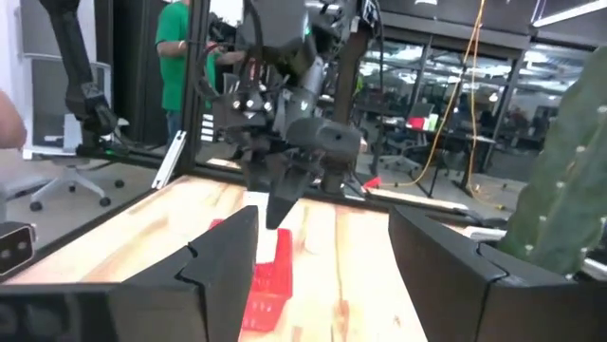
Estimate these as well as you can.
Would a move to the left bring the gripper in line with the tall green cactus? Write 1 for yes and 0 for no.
0
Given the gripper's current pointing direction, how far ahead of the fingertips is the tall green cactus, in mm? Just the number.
126
